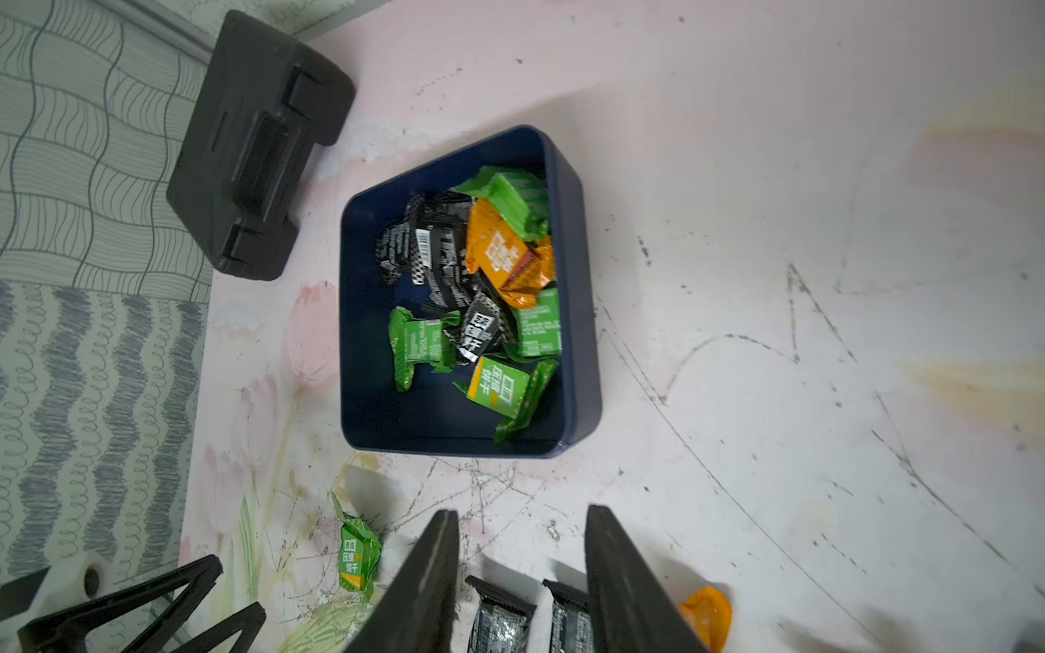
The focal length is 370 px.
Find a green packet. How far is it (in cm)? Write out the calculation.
Location: (513, 189)
Edges: (499, 213), (528, 172)
Size in pixels = sqrt((528 - 499)**2 + (213 - 172)**2) = 50 px
Actual size ~ 3.3 cm
Distance from the camera = focal length * actual size / size in pixels = 370 * 3.3 / 50 = 24.4 cm
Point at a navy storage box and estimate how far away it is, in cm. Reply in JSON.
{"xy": [430, 420], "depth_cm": 30.6}
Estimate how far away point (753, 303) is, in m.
0.208
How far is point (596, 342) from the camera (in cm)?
24.7
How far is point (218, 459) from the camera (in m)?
0.466
